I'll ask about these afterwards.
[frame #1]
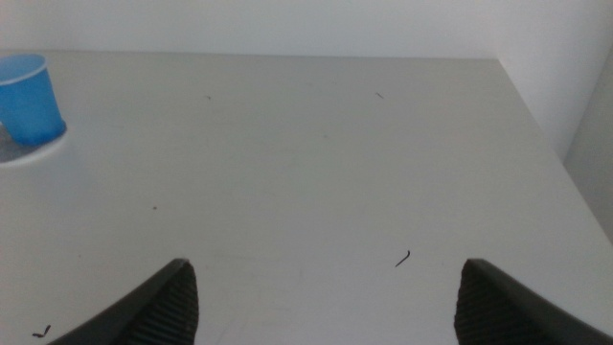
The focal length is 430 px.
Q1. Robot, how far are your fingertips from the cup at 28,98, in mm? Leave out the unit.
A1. 412

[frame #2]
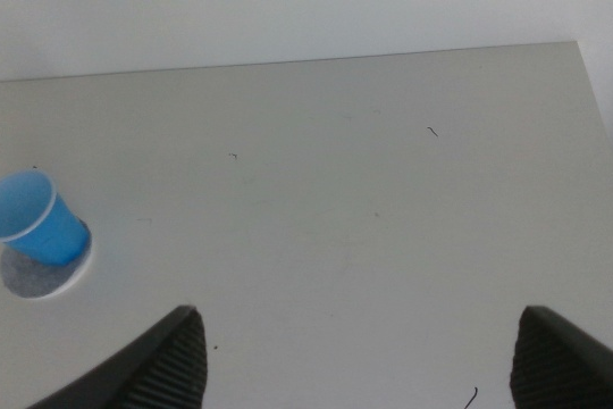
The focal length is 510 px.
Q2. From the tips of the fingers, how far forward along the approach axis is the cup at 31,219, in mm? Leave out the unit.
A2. 306

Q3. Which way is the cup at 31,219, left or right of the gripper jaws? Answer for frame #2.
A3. left

